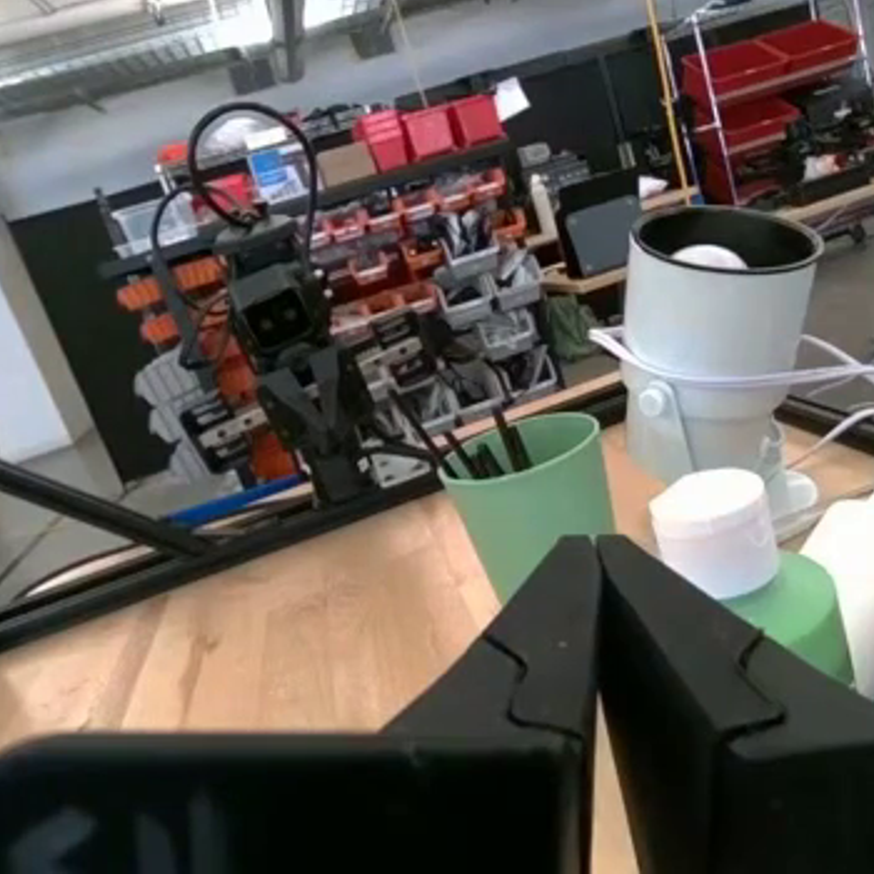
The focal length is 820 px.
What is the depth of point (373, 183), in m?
2.162
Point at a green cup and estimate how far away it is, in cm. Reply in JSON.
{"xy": [533, 508], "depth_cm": 38.9}
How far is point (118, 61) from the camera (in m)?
4.378
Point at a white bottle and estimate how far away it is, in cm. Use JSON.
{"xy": [870, 540], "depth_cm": 30.2}
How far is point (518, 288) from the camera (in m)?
2.254
